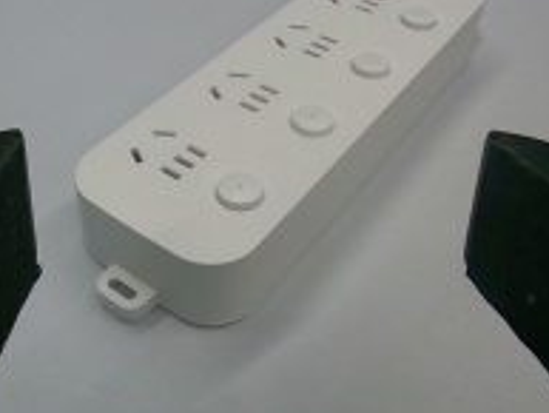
Q1. What distance separates the surface at (496, 29) from the camera? In cm, please.
A1. About 32.3 centimetres from the camera.

Q2. depth of the surface at (362, 81)
In cm, please.
A2. It's 23.6 centimetres away.

Q3. Depth of the surface at (160, 1) minus depth of the surface at (362, 408)? In cm, please.
A3. Estimated 15.5 centimetres.

Q4. Give me the direct distance from the surface at (32, 140) to the surface at (271, 49). In cm, please.
A4. Straight line: 10.5 centimetres.

Q5. What distance separates the surface at (32, 140) from the camera? In cm, please.
A5. The depth is 24.8 centimetres.

Q6. Give me the range from the camera to the surface at (271, 49). In cm, please.
A6. 24.6 centimetres.

Q7. Has the surface at (393, 29) got more than 60 centimetres of space between it and the camera? True or false?
A7. false

